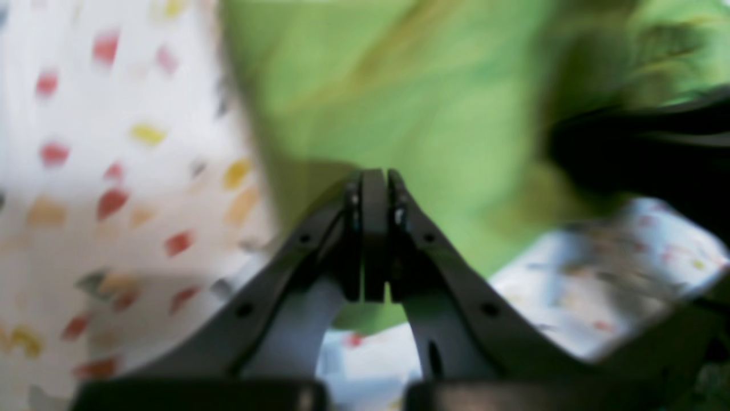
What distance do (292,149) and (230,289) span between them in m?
0.07

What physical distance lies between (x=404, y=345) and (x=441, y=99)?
0.417 ft

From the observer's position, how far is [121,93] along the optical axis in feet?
0.39

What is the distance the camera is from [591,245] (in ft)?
0.68

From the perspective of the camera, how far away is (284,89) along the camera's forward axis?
0.445ft

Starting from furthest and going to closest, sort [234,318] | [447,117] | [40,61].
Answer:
[447,117] > [40,61] > [234,318]

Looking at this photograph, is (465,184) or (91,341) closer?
(91,341)

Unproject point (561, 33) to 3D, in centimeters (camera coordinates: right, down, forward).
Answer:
(11.0, -10.1, 17.7)

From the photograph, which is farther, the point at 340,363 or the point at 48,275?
the point at 340,363

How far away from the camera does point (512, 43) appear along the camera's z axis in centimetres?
16.7

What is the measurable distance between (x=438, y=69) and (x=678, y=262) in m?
0.25

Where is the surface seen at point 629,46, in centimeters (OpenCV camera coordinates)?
(16.3, -10.2, 19.2)

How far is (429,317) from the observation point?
0.08 m

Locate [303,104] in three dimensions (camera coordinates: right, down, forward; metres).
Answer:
(-0.030, -0.047, 0.138)

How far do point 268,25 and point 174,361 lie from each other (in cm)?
12.9

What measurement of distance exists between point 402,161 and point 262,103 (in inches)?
2.74

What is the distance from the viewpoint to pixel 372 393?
0.507ft

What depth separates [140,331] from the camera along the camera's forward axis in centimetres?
12.1

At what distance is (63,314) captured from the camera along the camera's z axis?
0.369 feet

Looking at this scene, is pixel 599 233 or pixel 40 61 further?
pixel 599 233

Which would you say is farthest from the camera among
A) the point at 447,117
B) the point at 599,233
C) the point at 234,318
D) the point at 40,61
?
the point at 599,233

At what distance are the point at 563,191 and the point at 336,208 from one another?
153mm

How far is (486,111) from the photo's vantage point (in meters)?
0.17
